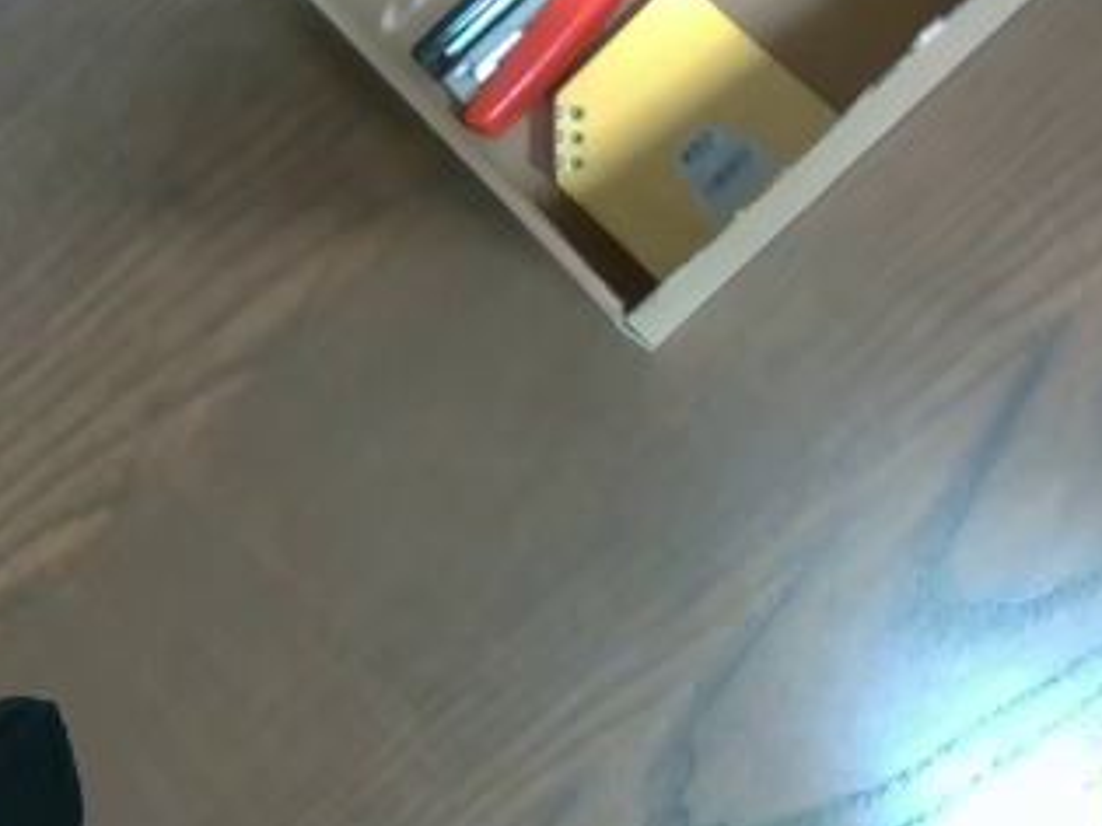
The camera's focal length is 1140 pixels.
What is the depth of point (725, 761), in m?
0.378
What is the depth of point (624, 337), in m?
0.392
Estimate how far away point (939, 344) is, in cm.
37.7
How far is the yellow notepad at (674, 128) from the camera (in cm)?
37.8
